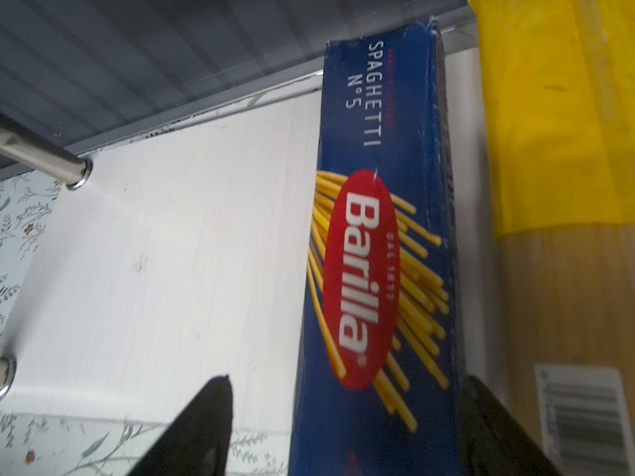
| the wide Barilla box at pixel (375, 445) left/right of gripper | right |
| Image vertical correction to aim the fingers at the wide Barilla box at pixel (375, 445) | down |
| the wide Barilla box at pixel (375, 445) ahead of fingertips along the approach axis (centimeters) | 1 |
